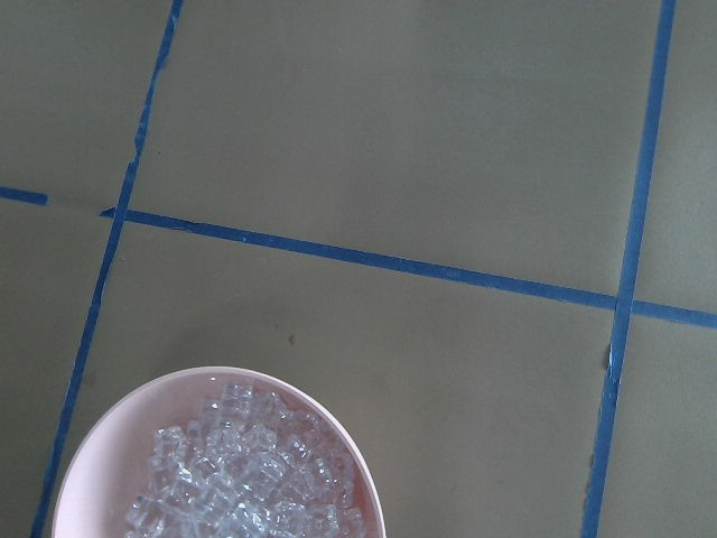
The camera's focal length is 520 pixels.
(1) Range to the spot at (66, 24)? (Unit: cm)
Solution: 47.7 cm
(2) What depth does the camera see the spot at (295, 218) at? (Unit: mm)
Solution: 418 mm
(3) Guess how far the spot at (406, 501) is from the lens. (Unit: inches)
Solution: 14.8 in
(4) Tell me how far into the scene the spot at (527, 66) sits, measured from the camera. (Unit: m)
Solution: 0.407 m
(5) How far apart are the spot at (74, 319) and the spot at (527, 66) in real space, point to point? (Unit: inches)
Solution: 16.7 in
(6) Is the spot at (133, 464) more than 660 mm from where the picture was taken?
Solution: no
